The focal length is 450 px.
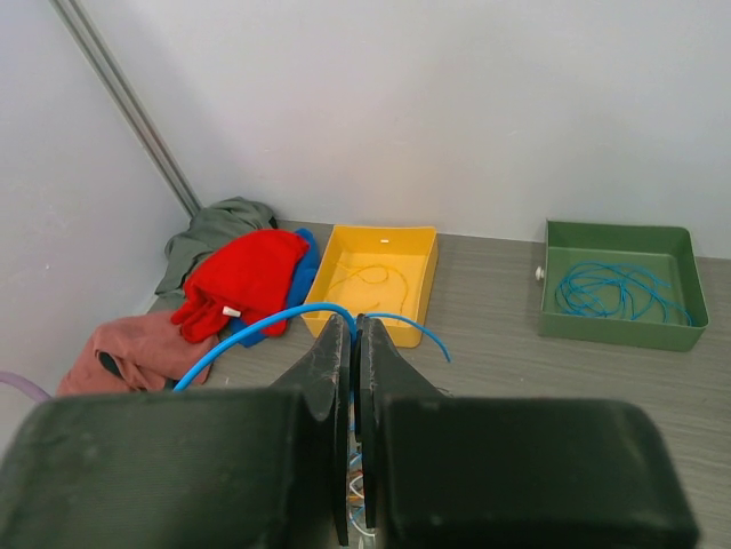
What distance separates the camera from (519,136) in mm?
632

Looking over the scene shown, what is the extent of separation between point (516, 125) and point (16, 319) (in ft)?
2.663

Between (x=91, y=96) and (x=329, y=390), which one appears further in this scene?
(x=91, y=96)

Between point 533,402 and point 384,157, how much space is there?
0.734 meters

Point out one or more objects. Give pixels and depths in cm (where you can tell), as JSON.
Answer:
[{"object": "blue cable", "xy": [287, 312]}, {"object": "yellow tray", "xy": [402, 255], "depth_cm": 80.2}]

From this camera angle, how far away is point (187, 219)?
997 millimetres

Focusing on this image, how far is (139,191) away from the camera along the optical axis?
2.864 feet

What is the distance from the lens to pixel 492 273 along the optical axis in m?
0.739

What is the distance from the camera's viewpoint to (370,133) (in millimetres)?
710

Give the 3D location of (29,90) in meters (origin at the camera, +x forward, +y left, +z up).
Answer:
(0.672, 0.513, 0.277)

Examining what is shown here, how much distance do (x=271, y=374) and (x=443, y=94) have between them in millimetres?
486

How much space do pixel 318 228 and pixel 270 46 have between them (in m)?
0.353

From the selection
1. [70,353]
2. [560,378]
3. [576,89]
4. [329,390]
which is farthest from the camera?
[70,353]

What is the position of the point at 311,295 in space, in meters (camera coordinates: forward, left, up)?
(0.716, 0.089, -0.035)

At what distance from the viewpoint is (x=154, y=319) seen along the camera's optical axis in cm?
74.7

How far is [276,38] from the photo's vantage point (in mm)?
638

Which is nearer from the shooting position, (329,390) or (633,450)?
(633,450)

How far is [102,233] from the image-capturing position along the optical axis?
81.1cm
